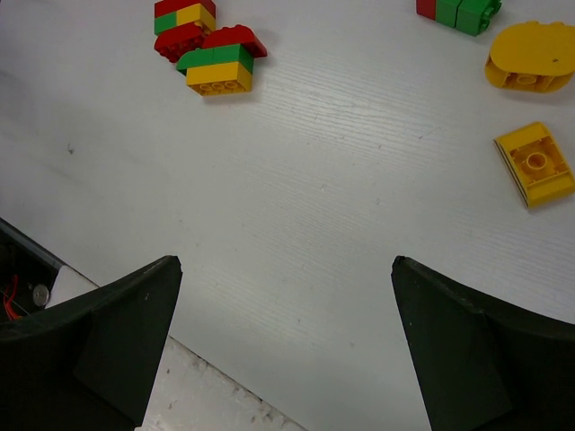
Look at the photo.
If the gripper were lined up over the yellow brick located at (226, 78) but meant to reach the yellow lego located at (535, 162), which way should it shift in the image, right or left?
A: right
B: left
A: right
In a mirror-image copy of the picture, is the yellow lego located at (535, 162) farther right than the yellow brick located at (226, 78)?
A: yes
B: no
B: no
